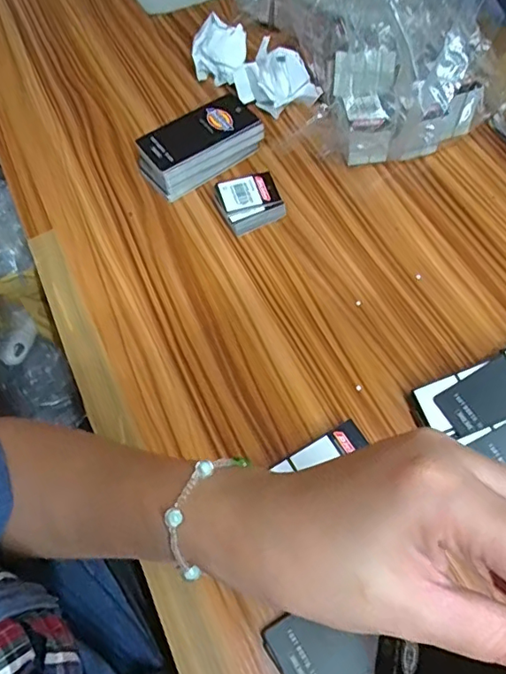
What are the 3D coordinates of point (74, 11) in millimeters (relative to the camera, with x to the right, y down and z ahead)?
(-219, -400, 638)

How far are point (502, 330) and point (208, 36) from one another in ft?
1.343

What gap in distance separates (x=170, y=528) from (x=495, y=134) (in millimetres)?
504

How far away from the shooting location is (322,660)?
0.308m

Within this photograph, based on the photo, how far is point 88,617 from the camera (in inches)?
15.20

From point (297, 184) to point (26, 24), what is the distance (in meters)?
0.450

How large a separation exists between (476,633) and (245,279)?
34.0 centimetres

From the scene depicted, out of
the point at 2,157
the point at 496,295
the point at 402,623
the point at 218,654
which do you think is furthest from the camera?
the point at 2,157

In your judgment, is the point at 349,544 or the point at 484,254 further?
the point at 484,254

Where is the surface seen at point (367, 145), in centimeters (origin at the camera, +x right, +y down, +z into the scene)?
(10.9, -18.2, 49.4)

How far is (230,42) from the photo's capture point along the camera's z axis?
534 millimetres

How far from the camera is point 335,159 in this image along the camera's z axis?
1.656ft

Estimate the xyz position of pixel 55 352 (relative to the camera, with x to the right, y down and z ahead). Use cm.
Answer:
(-21.5, 1.7, 56.5)

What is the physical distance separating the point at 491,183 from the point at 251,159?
9.12 inches

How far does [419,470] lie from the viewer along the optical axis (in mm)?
152

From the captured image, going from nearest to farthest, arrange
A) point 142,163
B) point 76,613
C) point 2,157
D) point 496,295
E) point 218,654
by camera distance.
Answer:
point 218,654 < point 76,613 < point 496,295 < point 142,163 < point 2,157

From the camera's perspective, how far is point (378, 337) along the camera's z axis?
0.421 meters

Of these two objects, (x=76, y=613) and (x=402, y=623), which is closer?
(x=402, y=623)

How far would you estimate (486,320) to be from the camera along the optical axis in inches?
16.95

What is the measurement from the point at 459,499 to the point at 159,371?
11.55 inches

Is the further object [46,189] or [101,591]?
[46,189]

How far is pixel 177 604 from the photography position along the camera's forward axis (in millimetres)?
325

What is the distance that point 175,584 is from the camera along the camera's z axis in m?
0.329
